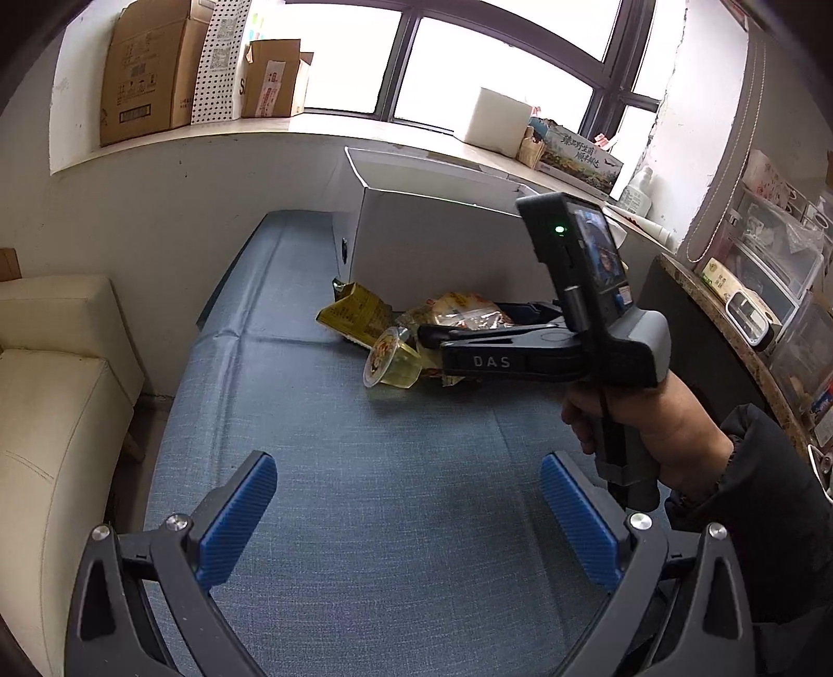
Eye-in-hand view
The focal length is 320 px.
Q: Can the hand, opened 21 mm, get around the jelly cup near (391, 359)? Return a boolean.
A: false
Q: Looking at this photo, what's the depth of the jelly cup near (391, 359), in millimeters?
A: 221 mm
